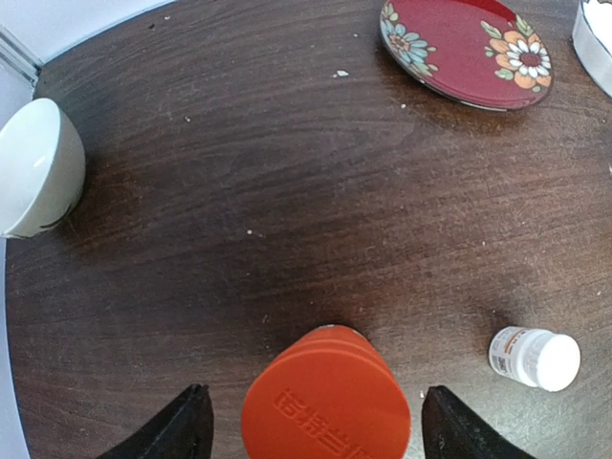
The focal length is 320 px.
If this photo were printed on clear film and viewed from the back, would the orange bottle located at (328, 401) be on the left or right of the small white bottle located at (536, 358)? right
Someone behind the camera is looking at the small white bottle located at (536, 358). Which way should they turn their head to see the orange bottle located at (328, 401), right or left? left
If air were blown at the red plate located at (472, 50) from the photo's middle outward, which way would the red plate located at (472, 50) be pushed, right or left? right
